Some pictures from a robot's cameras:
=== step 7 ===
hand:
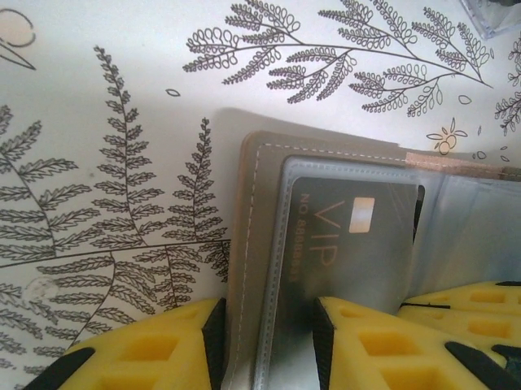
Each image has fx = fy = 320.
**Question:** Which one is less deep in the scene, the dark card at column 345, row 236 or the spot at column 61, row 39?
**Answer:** The spot at column 61, row 39.

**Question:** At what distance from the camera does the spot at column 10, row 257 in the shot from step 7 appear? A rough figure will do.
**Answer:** I'd say 7cm.

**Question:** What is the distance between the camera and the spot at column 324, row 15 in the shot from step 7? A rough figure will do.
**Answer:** 9cm from the camera.

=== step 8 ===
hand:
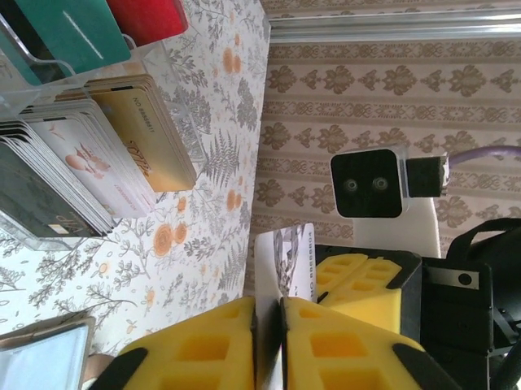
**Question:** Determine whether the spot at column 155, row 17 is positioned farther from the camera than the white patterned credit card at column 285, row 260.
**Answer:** yes

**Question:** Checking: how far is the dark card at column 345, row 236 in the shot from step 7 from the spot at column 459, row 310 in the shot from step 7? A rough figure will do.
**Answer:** Looks like 5cm.

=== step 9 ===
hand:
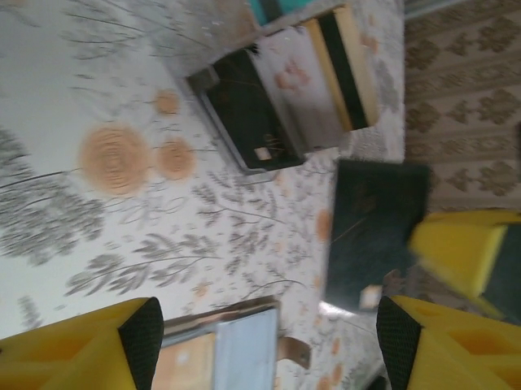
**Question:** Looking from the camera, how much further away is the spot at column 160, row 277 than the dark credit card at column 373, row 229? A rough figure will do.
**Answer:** 4cm farther.

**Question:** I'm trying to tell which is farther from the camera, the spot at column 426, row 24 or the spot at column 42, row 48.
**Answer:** I'd go with the spot at column 426, row 24.

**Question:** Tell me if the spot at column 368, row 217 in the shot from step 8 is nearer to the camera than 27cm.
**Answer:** yes

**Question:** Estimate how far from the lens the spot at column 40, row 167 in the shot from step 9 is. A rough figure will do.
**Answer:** Estimated at 16cm.

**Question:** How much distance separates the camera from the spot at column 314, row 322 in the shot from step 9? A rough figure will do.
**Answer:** It's 37cm away.

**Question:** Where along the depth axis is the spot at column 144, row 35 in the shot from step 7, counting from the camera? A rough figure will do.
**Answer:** Roughly 7cm from the viewpoint.

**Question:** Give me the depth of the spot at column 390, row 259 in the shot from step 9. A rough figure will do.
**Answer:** 17cm from the camera.

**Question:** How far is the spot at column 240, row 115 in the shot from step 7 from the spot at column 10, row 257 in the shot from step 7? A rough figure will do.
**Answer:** About 6cm, straight-line.

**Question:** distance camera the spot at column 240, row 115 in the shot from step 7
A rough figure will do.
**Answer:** That's 9cm.

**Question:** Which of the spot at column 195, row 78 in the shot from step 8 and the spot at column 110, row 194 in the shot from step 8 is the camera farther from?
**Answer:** It's the spot at column 195, row 78 in the shot from step 8.

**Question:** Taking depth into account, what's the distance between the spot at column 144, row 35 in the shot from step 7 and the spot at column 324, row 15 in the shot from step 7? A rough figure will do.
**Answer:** The distance is about 5cm.

